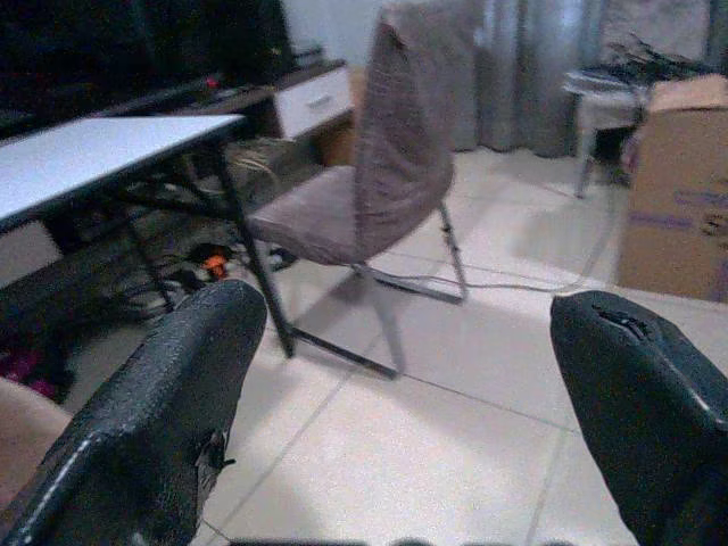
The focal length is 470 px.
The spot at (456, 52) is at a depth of 897 millimetres.
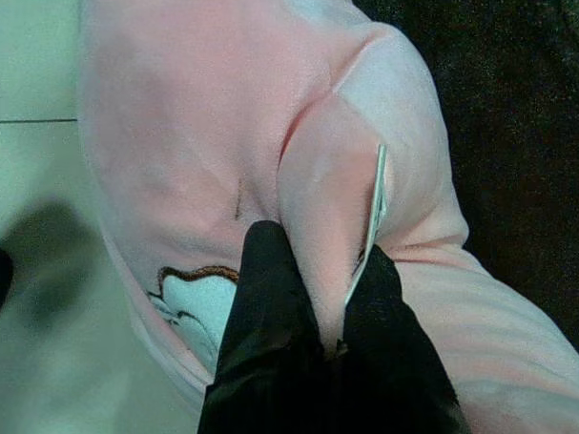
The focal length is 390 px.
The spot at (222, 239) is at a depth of 108 millimetres.
